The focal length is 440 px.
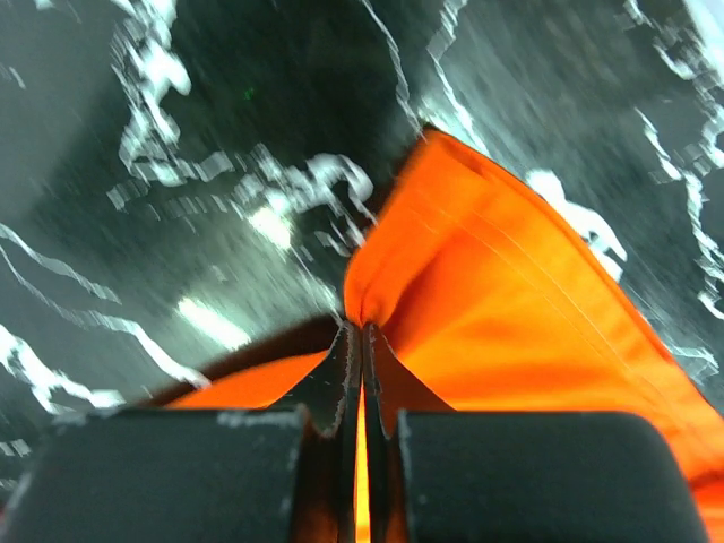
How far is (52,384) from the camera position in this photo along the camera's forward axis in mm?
172

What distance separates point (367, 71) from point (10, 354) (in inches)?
6.44

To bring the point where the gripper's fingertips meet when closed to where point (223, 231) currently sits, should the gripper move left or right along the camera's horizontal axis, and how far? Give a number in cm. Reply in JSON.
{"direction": "left", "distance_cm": 4.3}

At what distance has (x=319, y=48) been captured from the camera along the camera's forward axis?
114 mm

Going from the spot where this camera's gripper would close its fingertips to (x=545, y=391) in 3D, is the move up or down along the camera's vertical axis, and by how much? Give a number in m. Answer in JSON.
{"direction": "down", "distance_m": 0.026}

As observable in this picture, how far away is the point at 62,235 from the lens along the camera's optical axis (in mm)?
139

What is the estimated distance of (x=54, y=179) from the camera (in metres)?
0.13

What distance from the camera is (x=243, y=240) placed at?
14.2cm

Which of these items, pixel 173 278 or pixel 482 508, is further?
pixel 173 278

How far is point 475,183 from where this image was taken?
13.4cm

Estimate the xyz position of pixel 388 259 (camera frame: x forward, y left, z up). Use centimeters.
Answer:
(14.5, -0.7, 0.5)

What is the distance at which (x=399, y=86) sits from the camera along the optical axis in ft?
0.39

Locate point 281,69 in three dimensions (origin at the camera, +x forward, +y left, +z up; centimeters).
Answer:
(11.6, 2.3, 5.4)

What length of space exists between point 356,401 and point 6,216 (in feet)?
0.42

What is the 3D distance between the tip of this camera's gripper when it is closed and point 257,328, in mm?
40

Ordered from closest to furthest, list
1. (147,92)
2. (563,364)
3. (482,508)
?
(482,508), (147,92), (563,364)

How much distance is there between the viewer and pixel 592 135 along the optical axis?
12.8 cm

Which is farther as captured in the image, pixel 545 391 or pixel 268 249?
pixel 545 391

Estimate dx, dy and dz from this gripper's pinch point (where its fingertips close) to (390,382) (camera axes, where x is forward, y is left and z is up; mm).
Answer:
(-56, -7, -3)

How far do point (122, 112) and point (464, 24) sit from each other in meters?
0.09

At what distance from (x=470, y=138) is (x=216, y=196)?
0.253ft

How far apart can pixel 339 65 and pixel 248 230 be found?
57mm

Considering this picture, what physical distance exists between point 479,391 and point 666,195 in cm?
9.4

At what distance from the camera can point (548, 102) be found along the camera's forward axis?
123 millimetres

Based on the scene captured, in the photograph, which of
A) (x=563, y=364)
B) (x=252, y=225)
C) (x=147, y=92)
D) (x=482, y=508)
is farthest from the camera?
(x=563, y=364)

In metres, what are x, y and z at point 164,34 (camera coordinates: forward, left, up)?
(0.111, 0.051, 0.061)

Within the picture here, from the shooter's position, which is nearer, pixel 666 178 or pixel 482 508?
pixel 482 508
